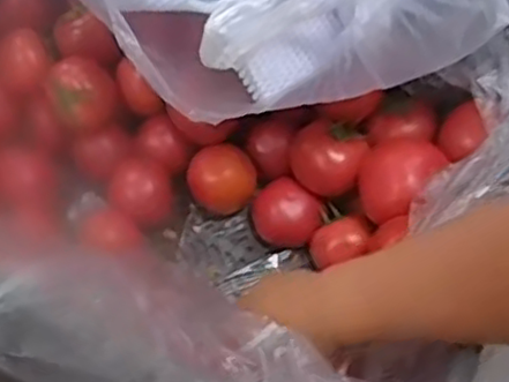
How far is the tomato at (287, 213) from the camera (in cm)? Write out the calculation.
Endpoints: (250, 213), (324, 213)
Actual size ≈ 7.0 cm
Size in pixels = 324 − 250 = 74 px
Focal length ≈ 750 px
Depth = focal length × actual size ÷ size in pixels = 750 × 7.0 ÷ 74 = 70.9 cm
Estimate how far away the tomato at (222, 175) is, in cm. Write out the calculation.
Endpoints: (223, 143), (223, 217)
Actual size ≈ 7.1 cm
Size in pixels = 217 − 143 = 74 px
Depth = focal length × actual size ÷ size in pixels = 750 × 7.1 ÷ 74 = 72.0 cm
